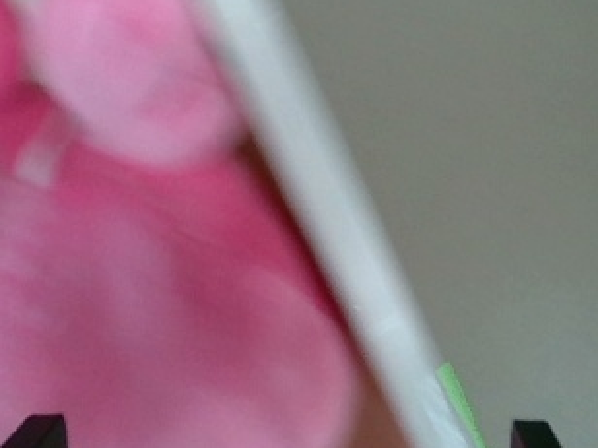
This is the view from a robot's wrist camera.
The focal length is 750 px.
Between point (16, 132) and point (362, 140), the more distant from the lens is point (362, 140).
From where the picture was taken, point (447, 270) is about 35cm away.
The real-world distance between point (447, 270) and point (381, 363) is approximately 15cm.
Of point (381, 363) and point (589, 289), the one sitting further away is point (589, 289).
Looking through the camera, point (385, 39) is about 31cm away.
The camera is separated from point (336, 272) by 20cm.
